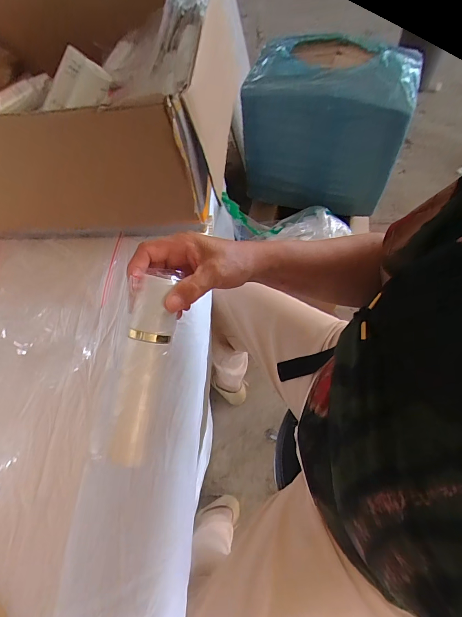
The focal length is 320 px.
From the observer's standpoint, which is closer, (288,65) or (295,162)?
(288,65)

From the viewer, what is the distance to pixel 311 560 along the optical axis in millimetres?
410

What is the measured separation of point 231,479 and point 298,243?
0.78 meters

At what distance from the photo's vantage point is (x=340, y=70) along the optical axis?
824mm

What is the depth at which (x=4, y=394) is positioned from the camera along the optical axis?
40.1 cm

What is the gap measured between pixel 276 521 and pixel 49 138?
1.875 feet

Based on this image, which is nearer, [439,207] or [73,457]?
[439,207]

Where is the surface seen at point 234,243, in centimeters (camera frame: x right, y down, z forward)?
(0.4, -6.4, 32.3)

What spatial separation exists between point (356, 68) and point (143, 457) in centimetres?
98.7

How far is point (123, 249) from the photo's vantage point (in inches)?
20.53

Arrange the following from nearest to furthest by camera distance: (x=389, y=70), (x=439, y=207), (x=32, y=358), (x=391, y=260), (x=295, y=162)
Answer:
(x=439, y=207)
(x=391, y=260)
(x=32, y=358)
(x=389, y=70)
(x=295, y=162)

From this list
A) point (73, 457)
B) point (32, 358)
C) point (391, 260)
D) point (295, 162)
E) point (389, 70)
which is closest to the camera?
point (391, 260)

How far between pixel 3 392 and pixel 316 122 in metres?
0.92

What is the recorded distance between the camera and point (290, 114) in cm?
86.6

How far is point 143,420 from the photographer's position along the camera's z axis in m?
0.40

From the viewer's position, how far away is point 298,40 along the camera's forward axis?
88.0 centimetres

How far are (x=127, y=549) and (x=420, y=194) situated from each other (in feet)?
5.56

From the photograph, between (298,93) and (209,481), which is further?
(209,481)

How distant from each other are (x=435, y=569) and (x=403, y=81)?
0.95 m

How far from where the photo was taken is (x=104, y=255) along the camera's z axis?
0.52m

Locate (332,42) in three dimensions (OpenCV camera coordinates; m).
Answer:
(0.273, -0.717, 0.874)

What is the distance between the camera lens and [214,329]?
722 mm

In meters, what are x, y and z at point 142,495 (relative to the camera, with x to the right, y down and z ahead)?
(-0.102, 0.214, 0.372)
